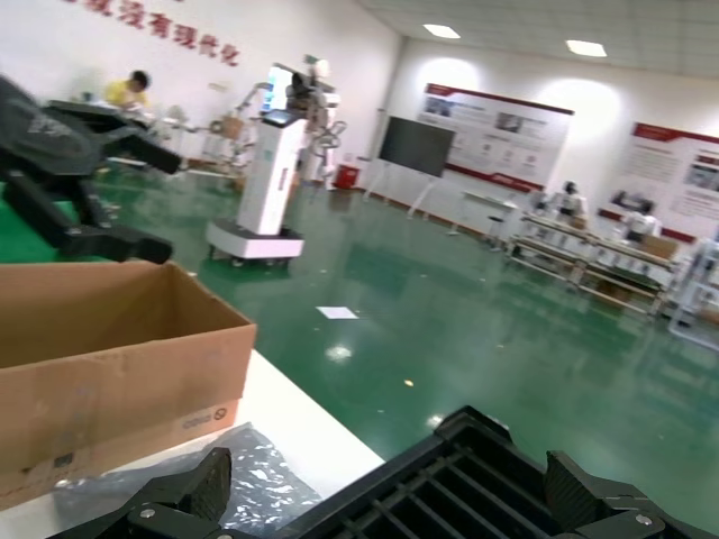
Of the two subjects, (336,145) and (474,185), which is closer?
(336,145)

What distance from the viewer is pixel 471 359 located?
2.915m

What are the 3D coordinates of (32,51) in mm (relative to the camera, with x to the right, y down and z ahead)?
(-3822, -2567, 5046)

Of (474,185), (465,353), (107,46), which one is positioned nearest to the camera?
(465,353)

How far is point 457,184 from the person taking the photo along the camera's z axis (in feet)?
23.688

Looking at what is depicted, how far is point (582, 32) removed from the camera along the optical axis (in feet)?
19.385

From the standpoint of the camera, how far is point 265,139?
10.710ft

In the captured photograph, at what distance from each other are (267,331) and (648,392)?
2.854 m

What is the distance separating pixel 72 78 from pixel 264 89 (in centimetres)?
250.9

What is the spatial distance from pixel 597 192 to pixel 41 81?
7.291m

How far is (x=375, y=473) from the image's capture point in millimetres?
421

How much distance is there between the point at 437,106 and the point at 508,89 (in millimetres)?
1150

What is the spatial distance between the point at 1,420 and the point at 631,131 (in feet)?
23.387

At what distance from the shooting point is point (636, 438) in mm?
2580

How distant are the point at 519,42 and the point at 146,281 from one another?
24.788 feet

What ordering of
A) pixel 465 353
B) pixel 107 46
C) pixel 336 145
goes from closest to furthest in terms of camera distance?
pixel 465 353 < pixel 336 145 < pixel 107 46

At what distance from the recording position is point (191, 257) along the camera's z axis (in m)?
3.294

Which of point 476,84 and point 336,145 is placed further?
point 476,84

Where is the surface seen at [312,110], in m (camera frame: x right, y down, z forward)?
(-0.374, -1.237, 3.357)

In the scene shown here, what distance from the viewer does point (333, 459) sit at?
0.637 m

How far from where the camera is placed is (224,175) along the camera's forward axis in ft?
20.451

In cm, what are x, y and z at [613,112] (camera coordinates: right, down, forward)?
(350.9, -222.3, 606.8)

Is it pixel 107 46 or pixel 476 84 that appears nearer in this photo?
pixel 107 46
